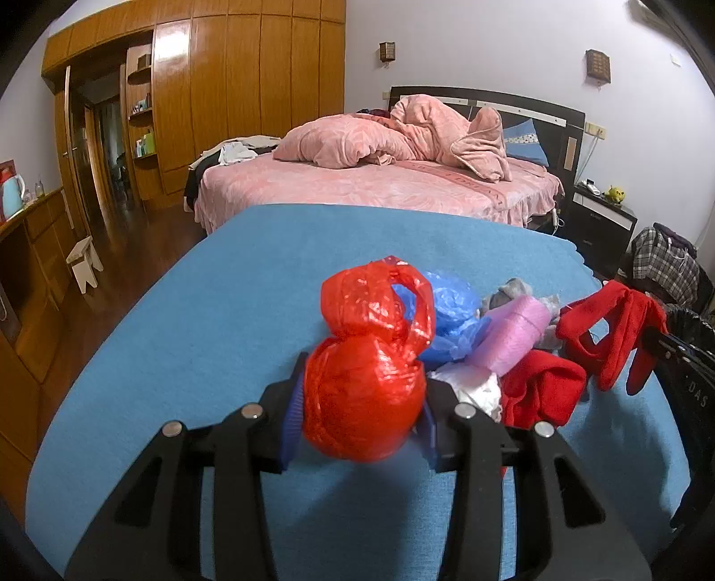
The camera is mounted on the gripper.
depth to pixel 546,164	142.7 cm
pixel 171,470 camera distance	4.5 cm
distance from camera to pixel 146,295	24.9 cm
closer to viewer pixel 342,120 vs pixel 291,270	Pixel 291,270
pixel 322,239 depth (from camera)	34.7 cm
